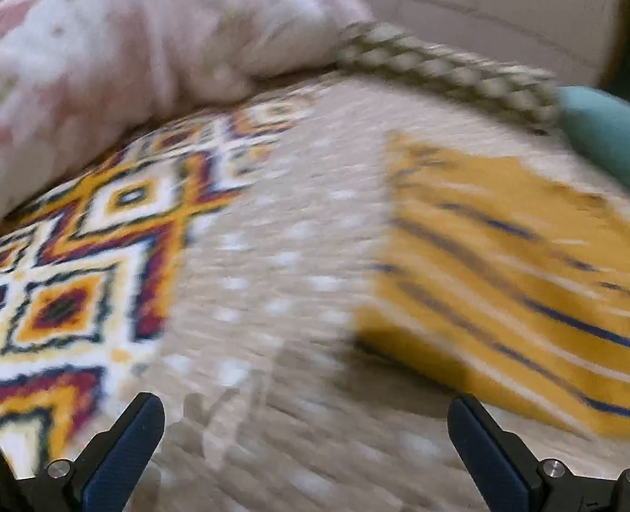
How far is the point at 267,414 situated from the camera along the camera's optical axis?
0.14m

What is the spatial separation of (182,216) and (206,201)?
2.4 cm

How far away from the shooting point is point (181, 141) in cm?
34.8

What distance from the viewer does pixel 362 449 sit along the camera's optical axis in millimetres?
132

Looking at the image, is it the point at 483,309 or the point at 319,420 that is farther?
the point at 483,309

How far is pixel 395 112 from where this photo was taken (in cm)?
44.9

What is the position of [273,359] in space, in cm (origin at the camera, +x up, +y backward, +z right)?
(-5.2, -16.5, -2.1)

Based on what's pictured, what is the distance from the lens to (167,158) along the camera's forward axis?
306mm

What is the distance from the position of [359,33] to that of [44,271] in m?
0.61

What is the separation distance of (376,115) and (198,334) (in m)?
0.38

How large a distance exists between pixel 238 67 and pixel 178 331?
1.329ft

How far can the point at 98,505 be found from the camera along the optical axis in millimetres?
50

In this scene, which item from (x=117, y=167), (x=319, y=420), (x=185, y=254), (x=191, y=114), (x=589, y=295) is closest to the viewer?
(x=319, y=420)

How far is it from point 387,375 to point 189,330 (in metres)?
0.11

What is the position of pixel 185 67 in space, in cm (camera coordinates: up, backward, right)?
(23.5, -34.2, -15.3)

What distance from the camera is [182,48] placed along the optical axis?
31.6 centimetres

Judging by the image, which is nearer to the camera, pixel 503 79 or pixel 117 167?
pixel 117 167

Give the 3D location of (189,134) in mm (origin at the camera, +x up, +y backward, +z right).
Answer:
(146, -361, -145)

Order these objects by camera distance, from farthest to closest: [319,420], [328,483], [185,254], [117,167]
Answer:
[117,167], [185,254], [319,420], [328,483]

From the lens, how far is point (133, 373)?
15.5 centimetres

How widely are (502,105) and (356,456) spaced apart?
1.948 ft

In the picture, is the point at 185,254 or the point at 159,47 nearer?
the point at 185,254

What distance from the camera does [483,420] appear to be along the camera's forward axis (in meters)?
0.08
